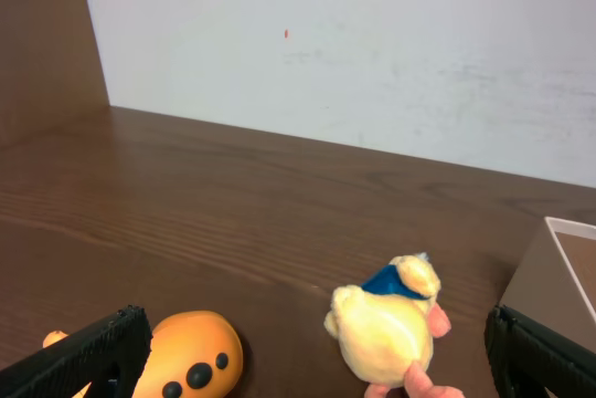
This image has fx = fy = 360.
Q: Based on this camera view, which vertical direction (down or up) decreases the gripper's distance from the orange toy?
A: down
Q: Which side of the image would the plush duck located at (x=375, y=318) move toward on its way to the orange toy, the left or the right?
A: left
